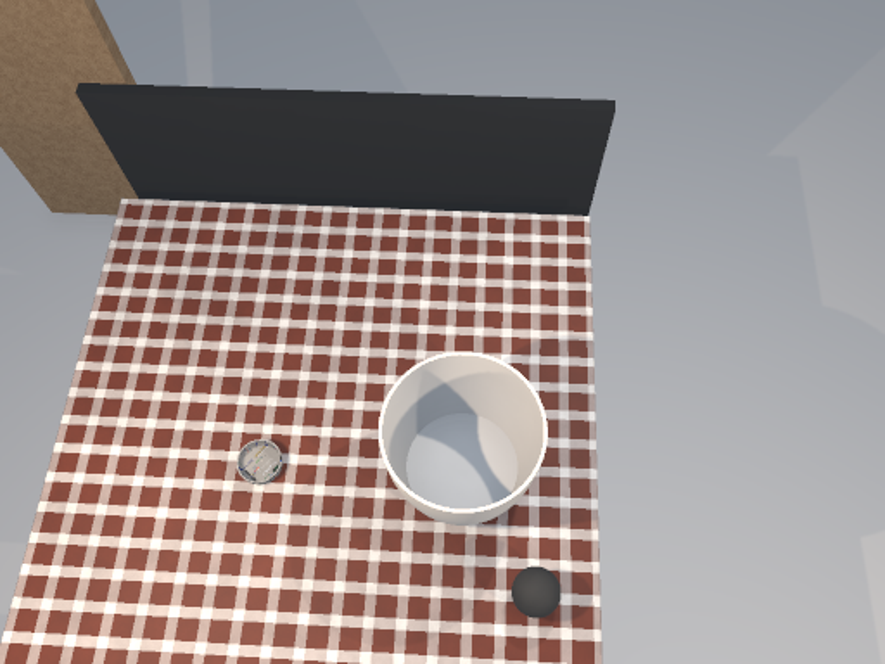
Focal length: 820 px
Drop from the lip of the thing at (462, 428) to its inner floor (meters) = 0.166
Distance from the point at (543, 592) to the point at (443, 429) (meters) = 0.284
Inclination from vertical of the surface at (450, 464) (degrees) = 90
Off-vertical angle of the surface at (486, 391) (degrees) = 9
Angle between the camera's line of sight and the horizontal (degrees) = 64
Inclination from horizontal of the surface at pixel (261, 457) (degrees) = 1
